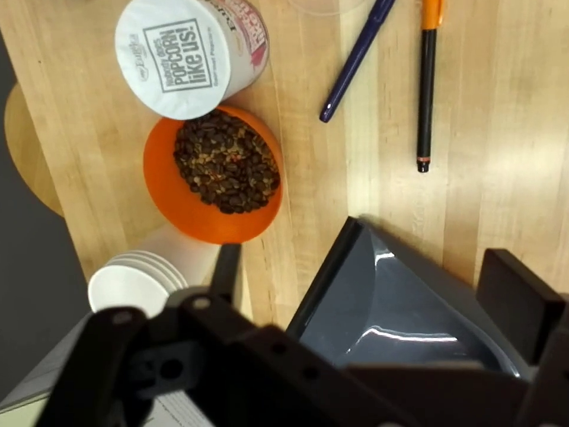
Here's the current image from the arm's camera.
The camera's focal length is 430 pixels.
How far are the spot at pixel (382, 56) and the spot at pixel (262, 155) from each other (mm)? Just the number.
120

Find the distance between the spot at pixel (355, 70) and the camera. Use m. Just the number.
0.318

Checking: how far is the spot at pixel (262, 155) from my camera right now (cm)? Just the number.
35.9

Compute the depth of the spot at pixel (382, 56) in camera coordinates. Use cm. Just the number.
31.9

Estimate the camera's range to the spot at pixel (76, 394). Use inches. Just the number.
3.2

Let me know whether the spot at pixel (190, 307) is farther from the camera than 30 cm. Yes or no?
No

